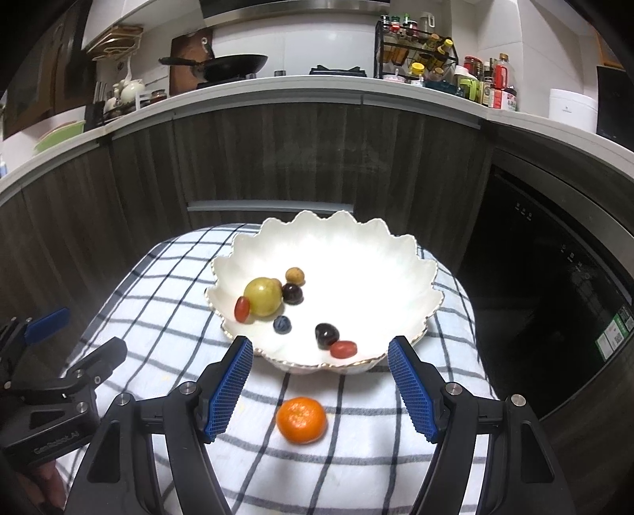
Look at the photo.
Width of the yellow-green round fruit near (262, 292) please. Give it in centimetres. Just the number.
4.0
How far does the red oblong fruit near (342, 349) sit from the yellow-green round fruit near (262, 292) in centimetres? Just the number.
11.2
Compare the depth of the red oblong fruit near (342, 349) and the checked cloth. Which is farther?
red oblong fruit
